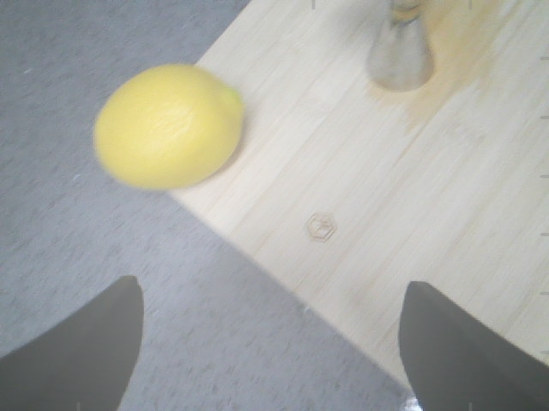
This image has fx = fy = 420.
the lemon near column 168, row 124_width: 3.1 inches.
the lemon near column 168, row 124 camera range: 8.2 inches.
